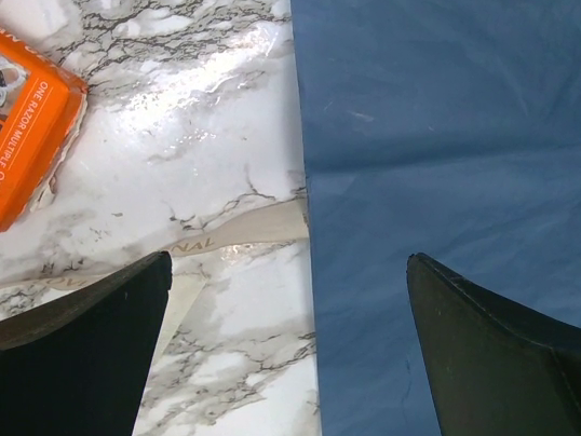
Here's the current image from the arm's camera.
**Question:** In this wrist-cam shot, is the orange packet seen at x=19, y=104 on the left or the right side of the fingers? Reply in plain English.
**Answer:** To line up with the orange packet seen at x=19, y=104, the gripper must shift left.

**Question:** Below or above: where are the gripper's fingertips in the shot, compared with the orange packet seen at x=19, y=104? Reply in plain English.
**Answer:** The gripper's fingertips appear below the orange packet seen at x=19, y=104 in the shot.

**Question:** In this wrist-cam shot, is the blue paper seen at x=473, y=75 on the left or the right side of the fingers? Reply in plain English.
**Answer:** To line up with the blue paper seen at x=473, y=75, the gripper must shift right.

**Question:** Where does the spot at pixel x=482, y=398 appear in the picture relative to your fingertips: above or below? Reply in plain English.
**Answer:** In the picture, the spot at pixel x=482, y=398 is below the fingertips.

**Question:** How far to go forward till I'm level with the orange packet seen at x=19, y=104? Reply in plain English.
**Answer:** The axial distance from the jaws to the orange packet seen at x=19, y=104 is 0.09 m.

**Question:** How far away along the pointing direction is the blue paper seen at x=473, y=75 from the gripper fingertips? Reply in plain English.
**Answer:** The along-axis distance from the fingertips to the blue paper seen at x=473, y=75 works out to 0.14 m.

